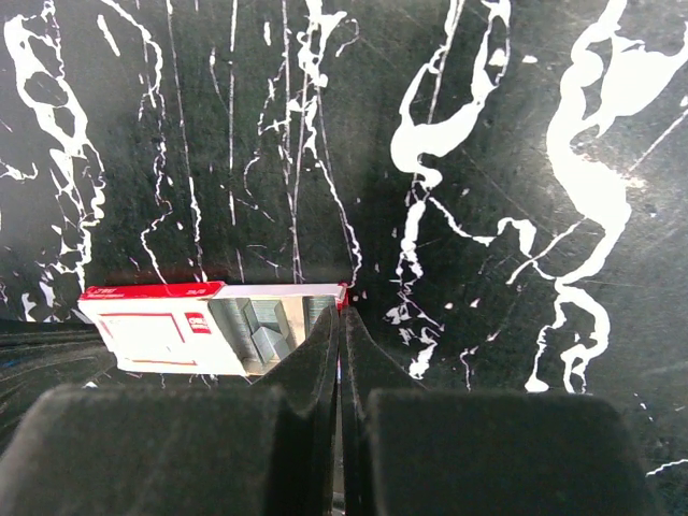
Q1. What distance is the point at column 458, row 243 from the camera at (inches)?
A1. 5.0 in

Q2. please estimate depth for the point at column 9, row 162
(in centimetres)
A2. 16.2 cm

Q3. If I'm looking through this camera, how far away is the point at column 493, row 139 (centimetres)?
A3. 11.0 cm

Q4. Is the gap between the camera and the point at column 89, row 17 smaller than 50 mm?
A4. no

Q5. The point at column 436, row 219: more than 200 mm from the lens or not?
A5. no

